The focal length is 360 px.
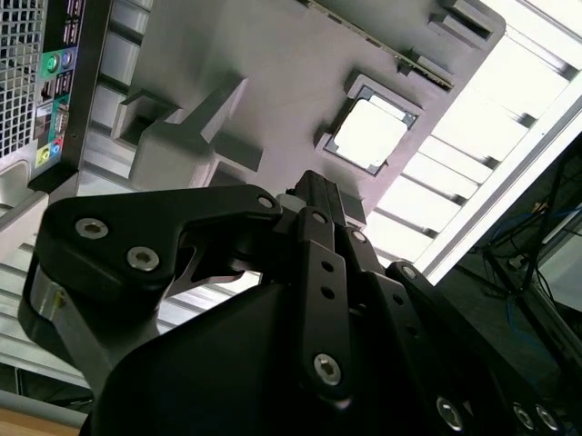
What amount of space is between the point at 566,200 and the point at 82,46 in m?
1.348

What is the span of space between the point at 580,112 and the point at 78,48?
36.8cm

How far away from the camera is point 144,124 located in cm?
26.7

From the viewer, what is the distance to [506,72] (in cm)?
25.8

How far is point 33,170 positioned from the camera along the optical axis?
0.839 ft

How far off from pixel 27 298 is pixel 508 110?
1.027 ft

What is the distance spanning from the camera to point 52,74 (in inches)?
9.00

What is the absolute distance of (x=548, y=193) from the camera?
119.1cm

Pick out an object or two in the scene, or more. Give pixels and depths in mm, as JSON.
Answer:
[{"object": "holder", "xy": [273, 63], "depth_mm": 255}]

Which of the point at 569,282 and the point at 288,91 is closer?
the point at 288,91

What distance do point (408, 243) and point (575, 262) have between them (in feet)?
3.982

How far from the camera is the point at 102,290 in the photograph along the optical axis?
0.068m

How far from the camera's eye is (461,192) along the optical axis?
31.1cm

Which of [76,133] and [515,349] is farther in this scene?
[515,349]

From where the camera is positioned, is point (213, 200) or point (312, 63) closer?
point (213, 200)

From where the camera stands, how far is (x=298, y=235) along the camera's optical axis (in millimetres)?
106

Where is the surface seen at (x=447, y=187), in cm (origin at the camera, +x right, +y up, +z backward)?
(13.6, 2.5, -30.9)

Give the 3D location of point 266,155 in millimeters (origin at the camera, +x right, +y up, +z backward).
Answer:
(-18, 49, -292)
